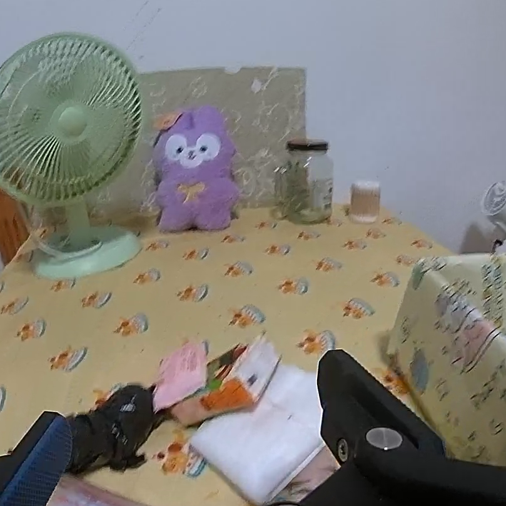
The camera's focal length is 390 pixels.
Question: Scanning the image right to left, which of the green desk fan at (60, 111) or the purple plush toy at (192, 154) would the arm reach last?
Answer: The green desk fan

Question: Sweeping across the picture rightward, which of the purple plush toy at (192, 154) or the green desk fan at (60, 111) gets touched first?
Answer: The green desk fan

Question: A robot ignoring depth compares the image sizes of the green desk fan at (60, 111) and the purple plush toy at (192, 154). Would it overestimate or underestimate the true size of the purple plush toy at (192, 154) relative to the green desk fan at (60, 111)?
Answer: Underestimate

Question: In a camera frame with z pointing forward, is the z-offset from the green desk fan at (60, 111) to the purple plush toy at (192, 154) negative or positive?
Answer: Positive

